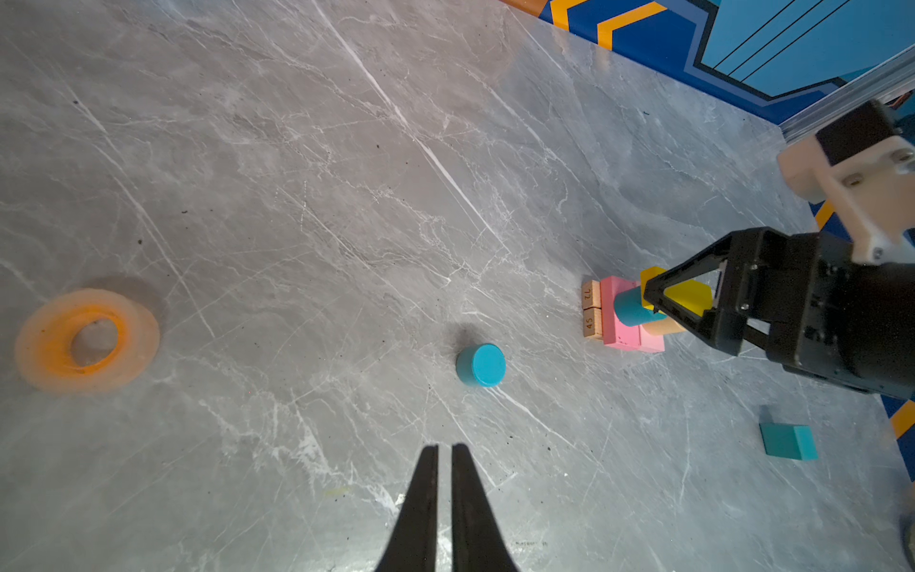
### Before the grasp: does the blue cylinder at column 481, row 360 fit within a 6 centimetres grip aperture? Reply YES or NO.
YES

### What's the distance between the blue cylinder at column 481, row 360 and the teal cube at column 786, row 439? Tell me briefly.
Best guess: 36.2 centimetres.

